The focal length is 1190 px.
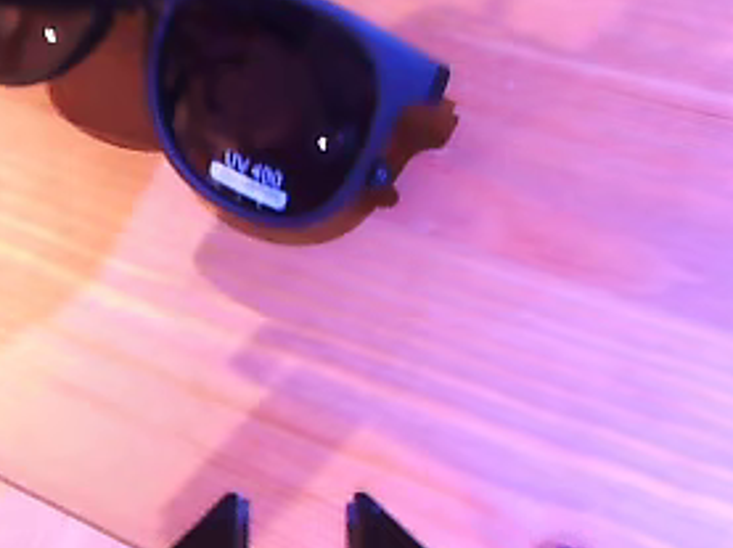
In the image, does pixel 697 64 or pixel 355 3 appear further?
pixel 355 3

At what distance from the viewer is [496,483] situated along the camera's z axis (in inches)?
9.32

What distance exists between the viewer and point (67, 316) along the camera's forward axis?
27.9cm

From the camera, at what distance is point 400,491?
0.242 m

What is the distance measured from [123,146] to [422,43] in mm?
77

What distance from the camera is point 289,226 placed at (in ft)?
0.828

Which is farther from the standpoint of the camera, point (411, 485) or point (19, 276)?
point (19, 276)

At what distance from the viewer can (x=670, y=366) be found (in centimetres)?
23.4

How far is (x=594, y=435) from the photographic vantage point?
0.234 meters

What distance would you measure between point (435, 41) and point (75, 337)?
0.353 ft

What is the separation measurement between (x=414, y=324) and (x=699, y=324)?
0.056 m

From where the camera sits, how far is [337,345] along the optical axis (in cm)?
25.6

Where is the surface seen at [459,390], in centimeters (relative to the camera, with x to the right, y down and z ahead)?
(1.9, 2.4, 24.5)

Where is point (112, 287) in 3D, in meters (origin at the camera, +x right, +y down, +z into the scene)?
(-0.060, 0.003, 0.278)

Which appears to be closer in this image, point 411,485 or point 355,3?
point 411,485

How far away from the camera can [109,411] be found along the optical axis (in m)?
0.268

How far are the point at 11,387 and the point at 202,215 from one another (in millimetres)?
61

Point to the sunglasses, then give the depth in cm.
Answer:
(284, 101), 24.9 cm
